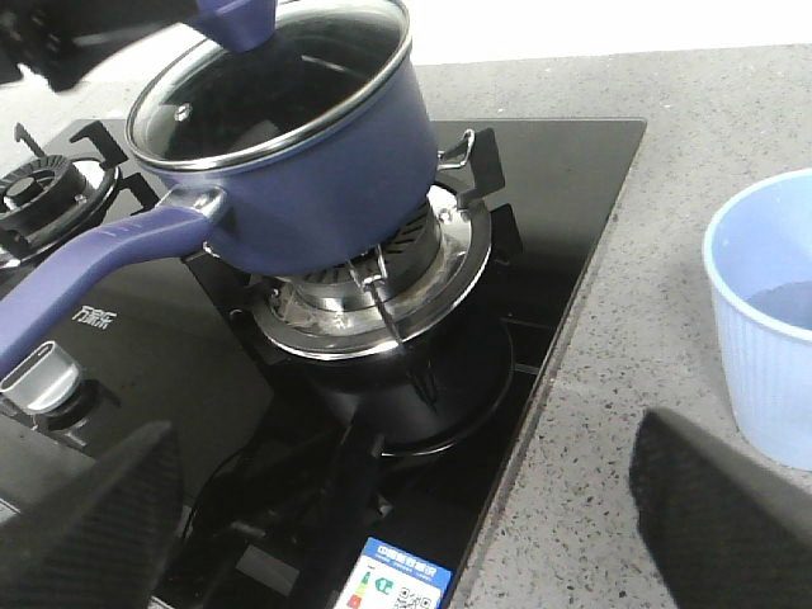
Please say whether the pot at pixel (x=305, y=152) lies to the right of the robot's hand.
(A) Yes
(B) No
B
What's the remaining forward stroke to the pot at pixel (x=305, y=152)?
(A) 13.3 centimeters
(B) 20.0 centimeters
B
